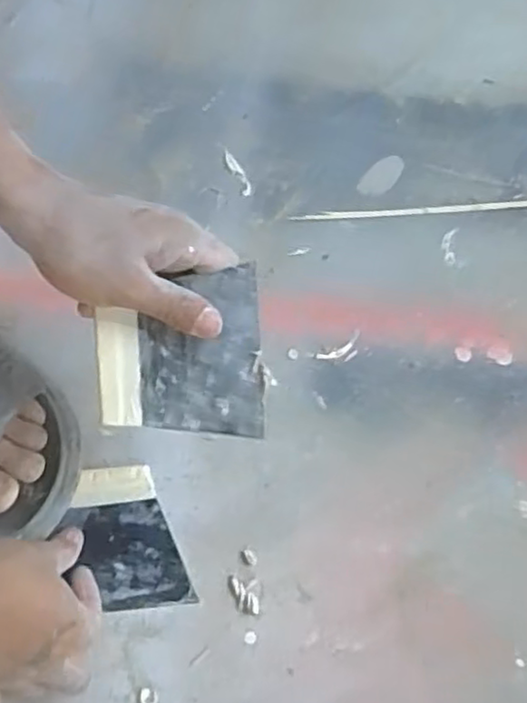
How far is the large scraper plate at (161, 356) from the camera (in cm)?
41.7
